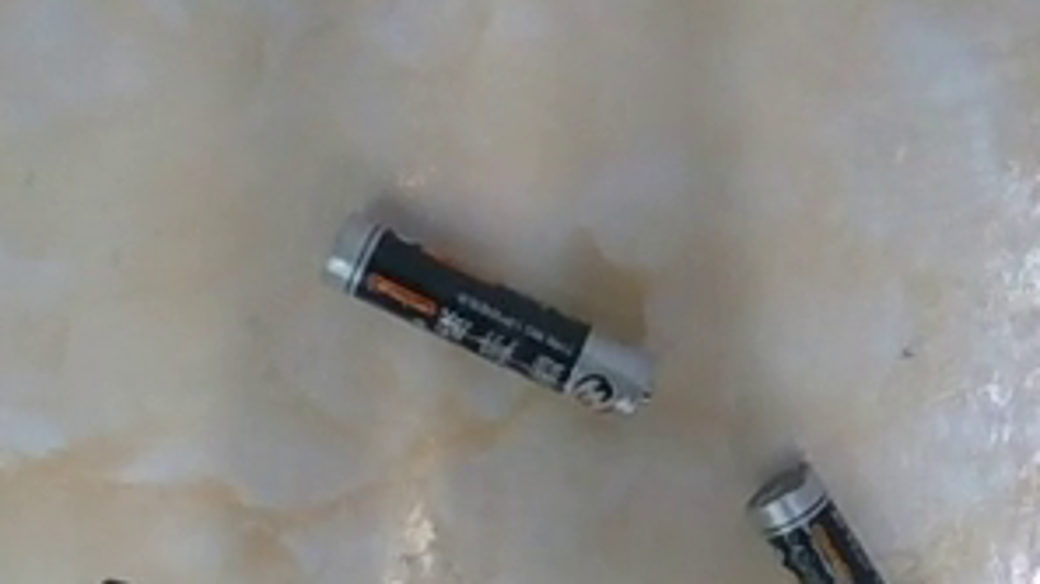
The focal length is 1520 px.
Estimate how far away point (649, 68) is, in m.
0.188
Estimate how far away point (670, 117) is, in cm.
18.9
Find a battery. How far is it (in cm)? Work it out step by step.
Location: (386, 267)
Endpoints: (334, 246), (650, 396)
Span in pixels = sqrt((650 - 334)^2 + (396 - 246)^2) = 350 px
Actual span ≈ 4.3 cm
Distance = focal length * actual span / span in pixels = 1520 * 4.3 / 350 = 18.7 cm
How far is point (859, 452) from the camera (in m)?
0.196
